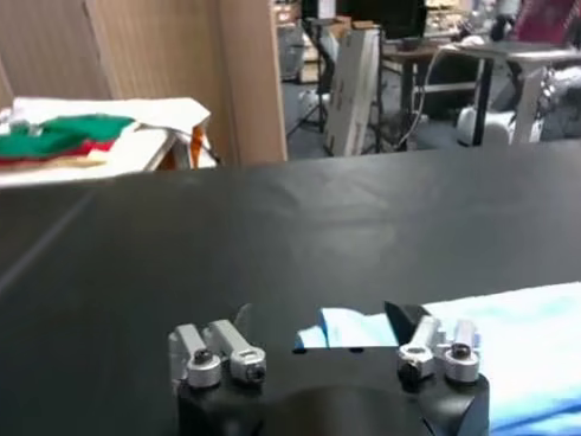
Prompt: How far away from the viewer does the spot at pixel <555, 267> sit?
Response: Roughly 0.30 m

Prompt: What's the camera's distance to the spot at pixel <38, 258>?
Response: Roughly 0.37 m

Prompt: Given the spot at pixel <525, 119> and the spot at pixel <305, 199>, return the one closer to the camera.
Response: The spot at pixel <305, 199>

Prompt: Estimate the distance between the camera and the spot at pixel <289, 133>.
Response: Roughly 3.48 m

Prompt: How far is the spot at pixel <325, 61> from me, looking through this camera?
Response: Roughly 3.54 m

Prompt: Range to the spot at pixel <437, 29>?
Response: Roughly 3.17 m

